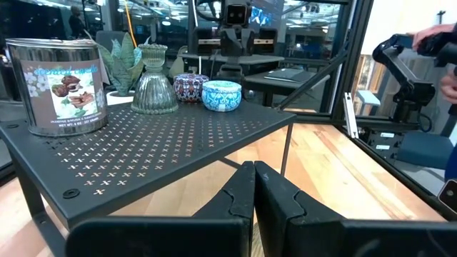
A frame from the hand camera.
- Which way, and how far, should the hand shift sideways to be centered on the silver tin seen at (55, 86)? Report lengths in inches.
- left: 7.0 inches
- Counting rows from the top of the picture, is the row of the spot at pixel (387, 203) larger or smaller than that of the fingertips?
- larger
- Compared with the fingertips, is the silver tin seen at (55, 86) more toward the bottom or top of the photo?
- top
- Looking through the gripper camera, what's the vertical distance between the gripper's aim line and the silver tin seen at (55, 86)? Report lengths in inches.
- up: 0.8 inches
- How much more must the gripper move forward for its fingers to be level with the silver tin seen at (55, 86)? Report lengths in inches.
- about 4.8 inches
